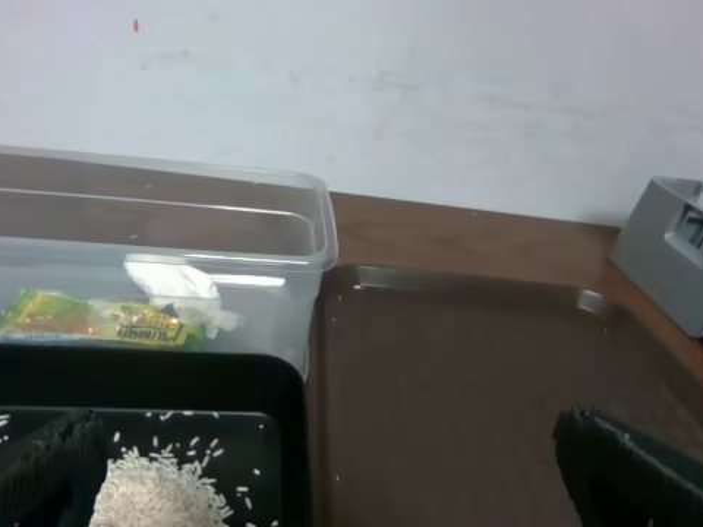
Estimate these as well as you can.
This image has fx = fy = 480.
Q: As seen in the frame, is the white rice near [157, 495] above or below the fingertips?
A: below
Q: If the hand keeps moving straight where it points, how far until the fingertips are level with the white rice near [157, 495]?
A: 9.2 cm
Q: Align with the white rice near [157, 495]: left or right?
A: left
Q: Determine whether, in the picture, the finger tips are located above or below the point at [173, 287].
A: below
